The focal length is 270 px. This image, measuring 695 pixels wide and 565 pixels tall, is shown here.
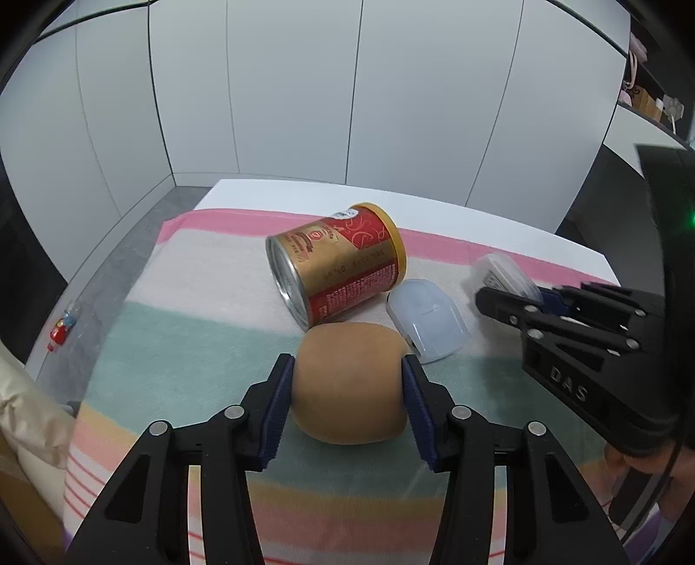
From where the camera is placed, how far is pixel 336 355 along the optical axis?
0.368ft

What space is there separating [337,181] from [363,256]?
92.1cm

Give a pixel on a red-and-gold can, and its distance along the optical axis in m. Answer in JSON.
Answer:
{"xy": [343, 266], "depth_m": 0.123}

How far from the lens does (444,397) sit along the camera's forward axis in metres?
0.085

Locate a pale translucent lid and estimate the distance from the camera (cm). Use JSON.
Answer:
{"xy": [427, 320], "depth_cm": 15.0}

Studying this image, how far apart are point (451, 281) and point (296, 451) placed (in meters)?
0.153

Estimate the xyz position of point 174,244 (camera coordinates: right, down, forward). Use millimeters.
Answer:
(-146, -42, 191)

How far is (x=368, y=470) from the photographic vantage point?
0.357 ft

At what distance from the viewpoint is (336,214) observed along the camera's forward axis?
0.464 ft

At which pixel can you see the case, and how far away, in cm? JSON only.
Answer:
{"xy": [499, 270], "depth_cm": 14.6}

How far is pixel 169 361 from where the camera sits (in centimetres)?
13.1

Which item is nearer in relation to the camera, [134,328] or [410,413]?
[410,413]

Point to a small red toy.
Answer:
(57, 331)

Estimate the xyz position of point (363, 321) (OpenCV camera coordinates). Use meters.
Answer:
(0.011, 0.017, 0.161)

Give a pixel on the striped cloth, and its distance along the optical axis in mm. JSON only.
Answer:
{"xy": [174, 348], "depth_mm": 136}

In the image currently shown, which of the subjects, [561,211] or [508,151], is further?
[561,211]

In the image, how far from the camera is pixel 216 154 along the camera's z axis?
3.042 ft

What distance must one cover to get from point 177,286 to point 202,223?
0.240 ft

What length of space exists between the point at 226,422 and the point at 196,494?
2.94 inches

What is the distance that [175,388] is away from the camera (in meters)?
0.122

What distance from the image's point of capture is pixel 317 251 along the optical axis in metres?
0.120

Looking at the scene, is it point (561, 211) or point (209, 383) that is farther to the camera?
point (561, 211)
